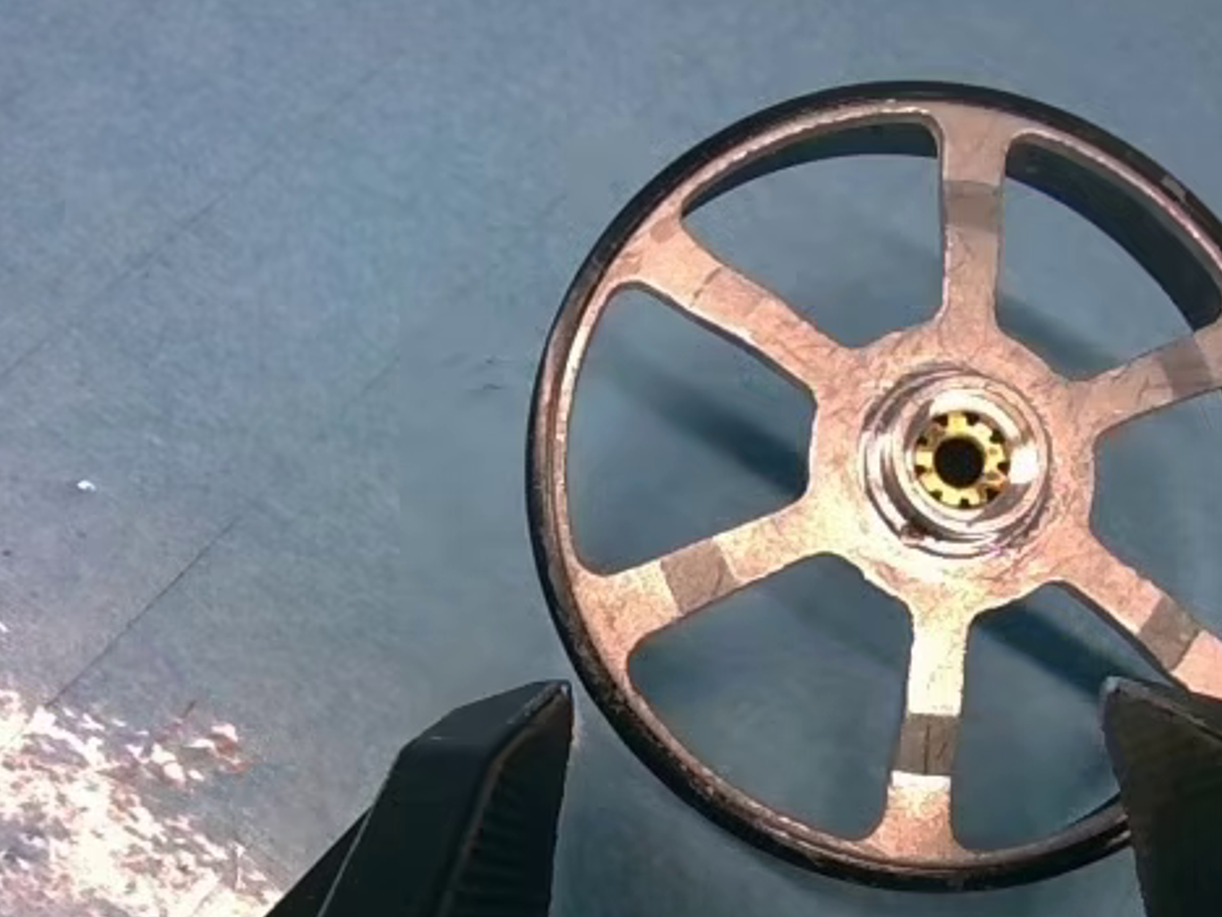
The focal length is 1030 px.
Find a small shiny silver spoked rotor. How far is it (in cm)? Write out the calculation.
Position in the image: (951, 442)
Opposite edges: (640, 751), (1201, 208)
Apparent size = √((1201 − 640)² + (751 − 208)²) = 781 px
Real size ≈ 8.5 cm
Depth = focal length × real size / apparent size = 1030 × 8.5 / 781 = 11.2 cm
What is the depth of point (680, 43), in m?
0.181
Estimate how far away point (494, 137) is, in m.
0.167
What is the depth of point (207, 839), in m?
0.124
